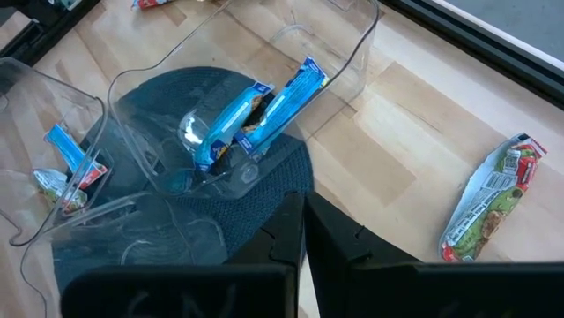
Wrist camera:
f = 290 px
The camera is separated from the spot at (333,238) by 7.0 centimeters.
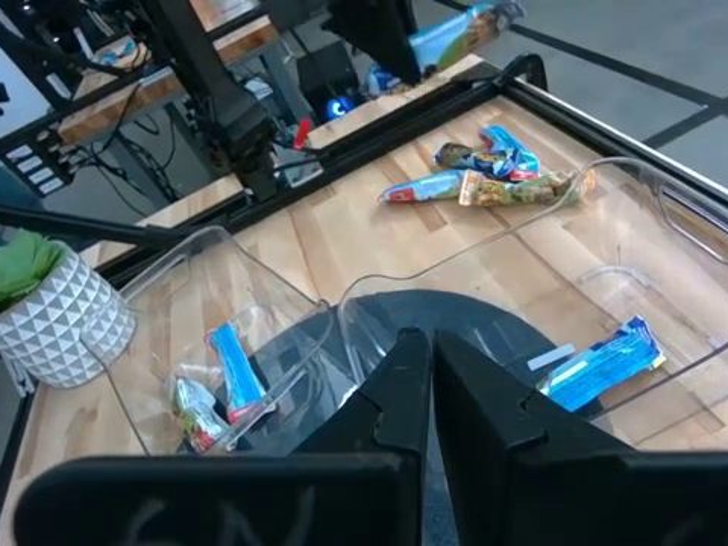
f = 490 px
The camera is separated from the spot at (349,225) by 61.8 centimeters.
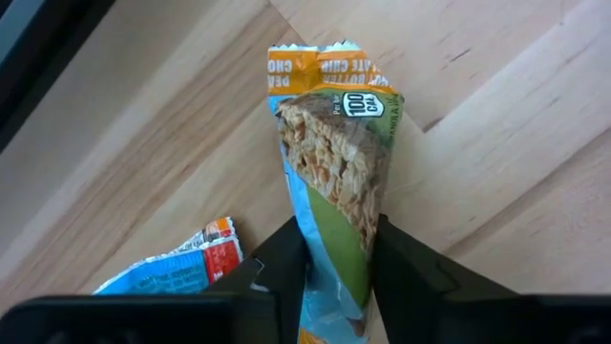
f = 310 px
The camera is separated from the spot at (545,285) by 10.7 centimeters.
